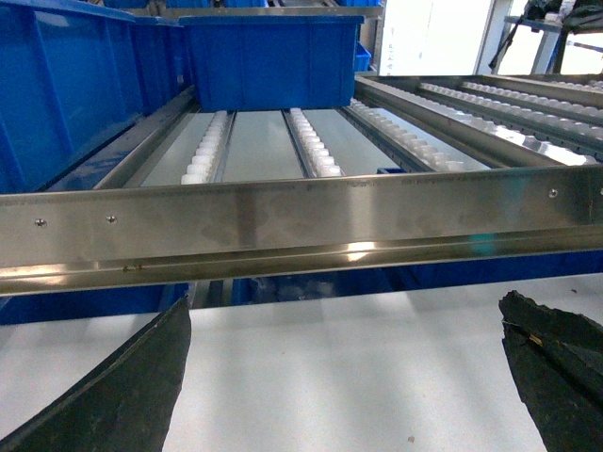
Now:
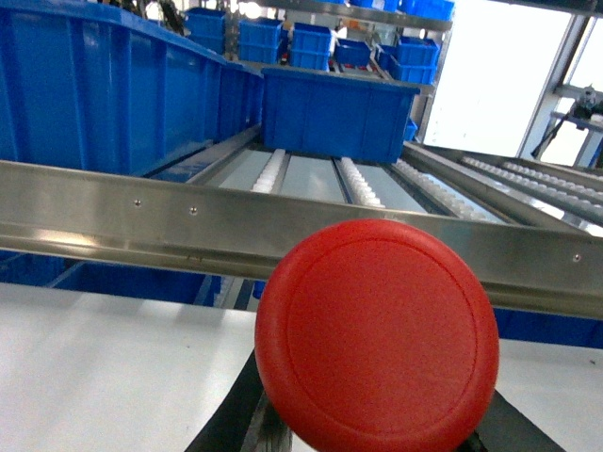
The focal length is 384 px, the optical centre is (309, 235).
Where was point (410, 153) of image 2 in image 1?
[365, 88]
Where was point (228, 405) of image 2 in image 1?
on the gripper
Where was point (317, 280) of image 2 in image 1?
moved
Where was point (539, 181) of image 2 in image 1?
[501, 98]
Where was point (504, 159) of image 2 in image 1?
[463, 79]
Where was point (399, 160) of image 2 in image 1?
[353, 101]
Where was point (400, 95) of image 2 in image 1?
[343, 26]
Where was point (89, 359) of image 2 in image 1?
[35, 403]
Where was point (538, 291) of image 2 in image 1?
[515, 234]
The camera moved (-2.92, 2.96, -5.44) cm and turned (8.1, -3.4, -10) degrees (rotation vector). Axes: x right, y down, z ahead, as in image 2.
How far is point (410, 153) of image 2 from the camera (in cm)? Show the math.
Match in image 1: (365, 88)
Lens distortion: small
Without the rotation = (365, 88) rotated by (-8.1, 3.4, 10) degrees = (405, 159)
Parallax in y = 159 − 153 = 6 px, too small to triangulate
Depth by eye ≈ 111.6 cm
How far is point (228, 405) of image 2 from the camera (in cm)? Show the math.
Match in image 1: it moves with the camera, so can't triangulate
Depth by eye ≈ 7.0 cm
